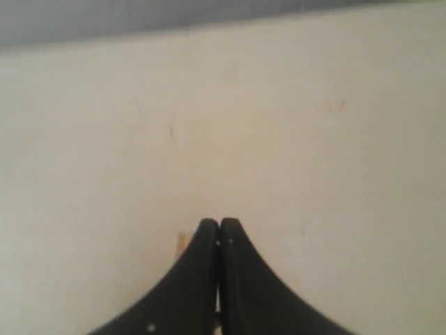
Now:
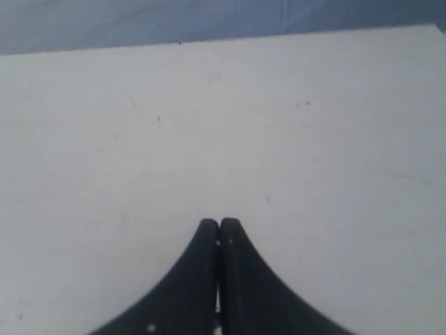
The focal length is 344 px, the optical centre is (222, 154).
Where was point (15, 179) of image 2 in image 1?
[19, 214]
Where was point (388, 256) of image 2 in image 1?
[435, 310]
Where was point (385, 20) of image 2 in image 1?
out of view
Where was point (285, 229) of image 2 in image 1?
[322, 277]
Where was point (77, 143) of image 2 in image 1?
[81, 162]
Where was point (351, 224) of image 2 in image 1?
[395, 269]
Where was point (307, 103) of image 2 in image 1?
[341, 99]
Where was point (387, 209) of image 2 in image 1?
[436, 249]
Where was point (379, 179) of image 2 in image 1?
[428, 208]
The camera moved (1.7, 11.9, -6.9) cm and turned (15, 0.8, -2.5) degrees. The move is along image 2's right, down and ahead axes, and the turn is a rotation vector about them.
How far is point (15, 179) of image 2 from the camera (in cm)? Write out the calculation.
In image 1: (19, 214)
Lens distortion: small
With the camera's turn undone = (19, 214) rotated by (-15, -0.8, 2.5) degrees = (-9, 304)
Parallax in y = 304 − 179 = 125 px
Pixels from centre = 304 − 154 = 150 px
Depth = (focal length × move down − pixels from centre × move ahead) / parallax = (344 × 11.9 − 150 × (-6.9)) / 125 = (4093.6 − (-1035)) / 125 = 5128.6 / 125 = 41.0 cm
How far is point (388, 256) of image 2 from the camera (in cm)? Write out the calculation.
In image 1: (435, 310)
Lens distortion: small
With the camera's turn undone = (435, 310) rotated by (-15, -0.8, 2.5) degrees = (456, 446)
Parallax in y = 446 − 256 = 190 px
Pixels from centre = 446 − 154 = 292 px
Depth = (focal length × move down − pixels from centre × move ahead) / parallax = (344 × 11.9 − 292 × (-6.9)) / 190 = (4093.6 − (-2014.8)) / 190 = 6108.4 / 190 = 32.1 cm
